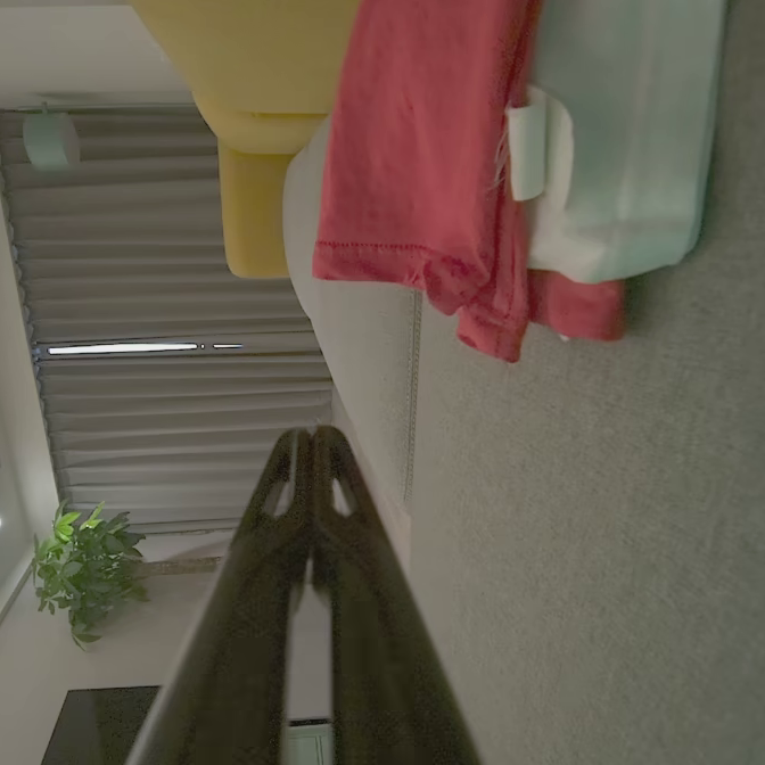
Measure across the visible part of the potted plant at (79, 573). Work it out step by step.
Physical span ≈ 75.0 cm
Edges: (39, 609), (129, 530)
Span in pixels = sqrt((129 - 39)^2 + (609 - 530)^2) = 120 px
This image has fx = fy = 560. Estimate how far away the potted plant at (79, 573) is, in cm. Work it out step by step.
Distance from the camera = focal length * physical span / span in pixels = 560 * 75.0 / 120 = 350.0 cm
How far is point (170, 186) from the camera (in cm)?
343.6
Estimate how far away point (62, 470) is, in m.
4.069
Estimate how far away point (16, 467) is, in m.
3.962
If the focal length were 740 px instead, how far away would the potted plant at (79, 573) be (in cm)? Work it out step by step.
Distance from the camera = focal length * physical span / span in pixels = 740 * 75.0 / 120 = 462.5 cm
